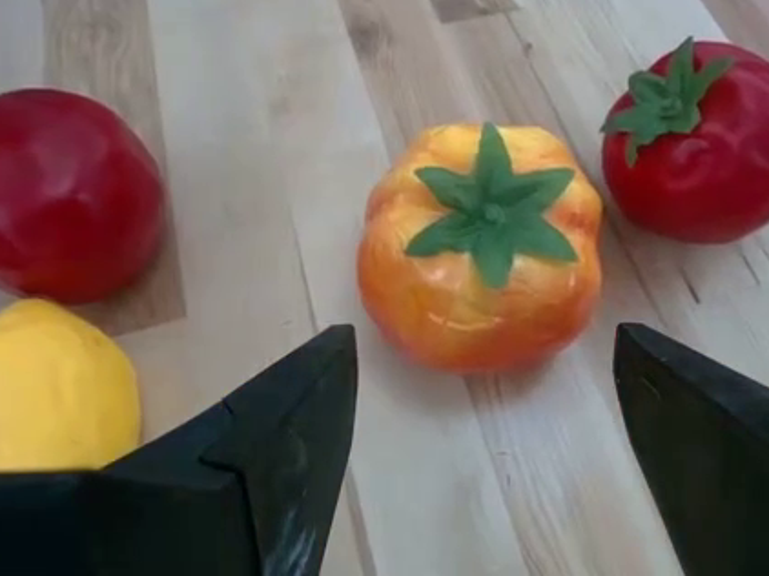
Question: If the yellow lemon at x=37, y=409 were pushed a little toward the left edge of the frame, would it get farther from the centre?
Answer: Yes

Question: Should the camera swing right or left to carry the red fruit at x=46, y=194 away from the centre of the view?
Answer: Right

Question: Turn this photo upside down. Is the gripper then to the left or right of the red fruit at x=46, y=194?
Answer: Left

